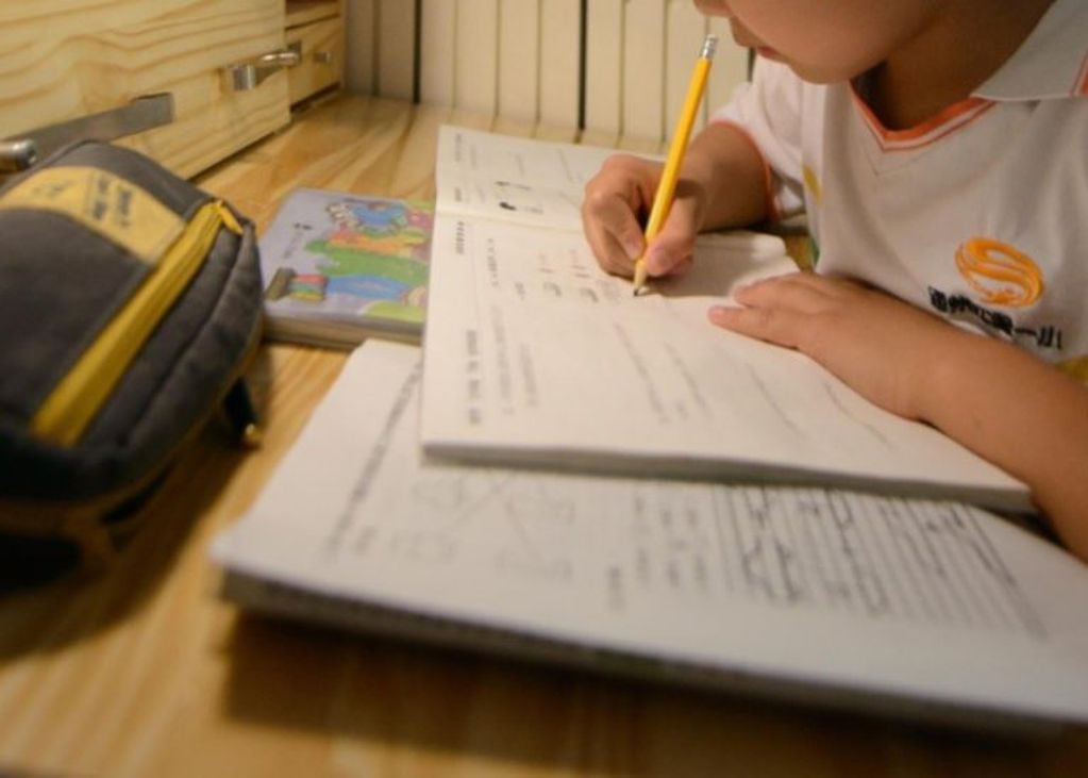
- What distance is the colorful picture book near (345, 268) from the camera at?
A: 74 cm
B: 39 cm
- A
